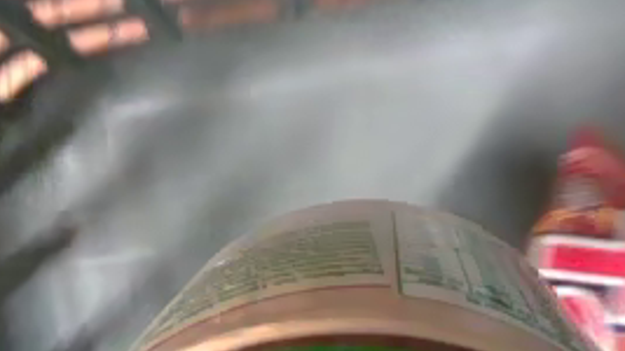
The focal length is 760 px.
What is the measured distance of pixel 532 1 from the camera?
23.7 cm

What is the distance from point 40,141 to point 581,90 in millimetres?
168

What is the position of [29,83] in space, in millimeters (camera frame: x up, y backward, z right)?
(27, -227, -83)

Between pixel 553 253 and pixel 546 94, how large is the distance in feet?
0.174

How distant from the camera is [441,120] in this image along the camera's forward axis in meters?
0.238

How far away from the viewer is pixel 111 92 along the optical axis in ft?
0.785

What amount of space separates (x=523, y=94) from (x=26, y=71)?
0.484 feet

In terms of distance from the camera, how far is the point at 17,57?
0.210m

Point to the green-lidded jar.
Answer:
(392, 279)

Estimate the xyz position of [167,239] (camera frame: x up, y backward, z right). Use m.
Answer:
(-0.020, -0.239, -0.045)

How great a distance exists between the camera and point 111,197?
24.0 centimetres

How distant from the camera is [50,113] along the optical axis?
0.777 feet

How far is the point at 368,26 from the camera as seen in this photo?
0.782ft

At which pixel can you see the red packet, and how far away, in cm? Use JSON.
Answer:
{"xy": [616, 256], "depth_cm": 21.3}

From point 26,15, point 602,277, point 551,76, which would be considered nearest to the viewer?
point 26,15

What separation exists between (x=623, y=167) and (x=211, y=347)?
7.45 inches

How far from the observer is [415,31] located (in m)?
0.238

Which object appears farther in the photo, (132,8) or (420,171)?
(420,171)

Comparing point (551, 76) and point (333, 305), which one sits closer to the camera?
point (333, 305)
